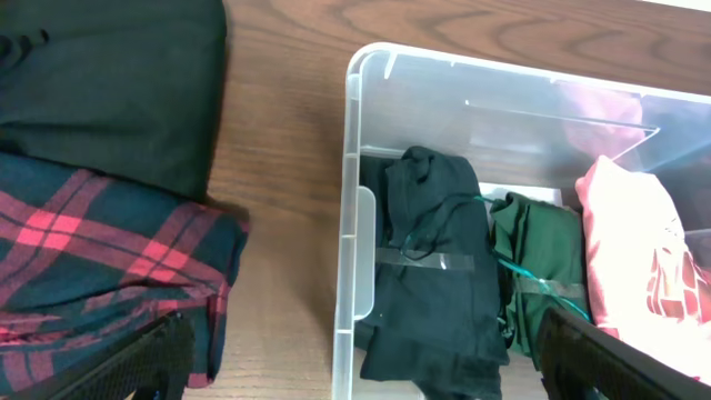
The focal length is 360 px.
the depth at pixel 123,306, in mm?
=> 248 mm
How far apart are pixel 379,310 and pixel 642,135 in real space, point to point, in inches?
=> 11.7 in
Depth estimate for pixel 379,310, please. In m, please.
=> 0.278 m
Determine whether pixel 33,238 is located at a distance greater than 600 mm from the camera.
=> no
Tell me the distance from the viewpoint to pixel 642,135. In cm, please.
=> 33.5 cm
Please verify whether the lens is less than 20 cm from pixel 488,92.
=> no
